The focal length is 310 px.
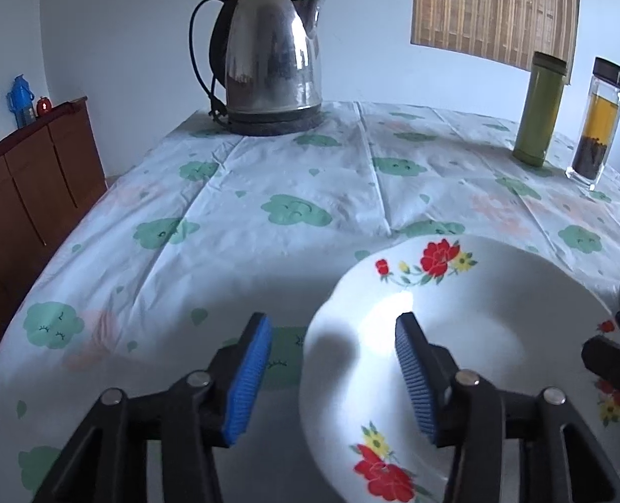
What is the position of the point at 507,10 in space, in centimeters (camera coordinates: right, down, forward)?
(114.0, -142.7, 109.0)

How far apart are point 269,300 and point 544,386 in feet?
0.574

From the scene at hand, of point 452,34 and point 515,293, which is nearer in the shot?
point 515,293

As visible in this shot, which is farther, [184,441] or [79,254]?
[79,254]

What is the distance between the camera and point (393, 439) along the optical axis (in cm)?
10.3

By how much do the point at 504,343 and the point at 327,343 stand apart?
0.106 metres

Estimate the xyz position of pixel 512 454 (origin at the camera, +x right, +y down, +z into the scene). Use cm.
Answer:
(9.2, 9.7, 9.6)

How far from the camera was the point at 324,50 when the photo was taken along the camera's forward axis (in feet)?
4.621

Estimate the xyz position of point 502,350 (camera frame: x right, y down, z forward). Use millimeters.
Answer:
(106, 56, 140)

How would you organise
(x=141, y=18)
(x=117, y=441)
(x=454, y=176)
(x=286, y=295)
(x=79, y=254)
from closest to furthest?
(x=117, y=441) → (x=286, y=295) → (x=79, y=254) → (x=454, y=176) → (x=141, y=18)

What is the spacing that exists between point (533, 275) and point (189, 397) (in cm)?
19.0

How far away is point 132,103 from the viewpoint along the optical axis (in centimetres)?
161.7

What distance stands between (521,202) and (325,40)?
1.542 meters

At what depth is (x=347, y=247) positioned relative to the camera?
0.233m

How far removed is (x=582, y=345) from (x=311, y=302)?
0.569ft

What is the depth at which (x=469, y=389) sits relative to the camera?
0.221 ft

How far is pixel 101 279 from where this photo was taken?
20.8 centimetres

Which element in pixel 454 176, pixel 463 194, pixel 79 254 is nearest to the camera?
pixel 79 254

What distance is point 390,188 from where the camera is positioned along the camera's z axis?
0.303 m

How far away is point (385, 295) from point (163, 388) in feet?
0.430

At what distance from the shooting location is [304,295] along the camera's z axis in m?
0.198

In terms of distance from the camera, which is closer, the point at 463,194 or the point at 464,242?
the point at 464,242

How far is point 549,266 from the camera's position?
0.149 metres
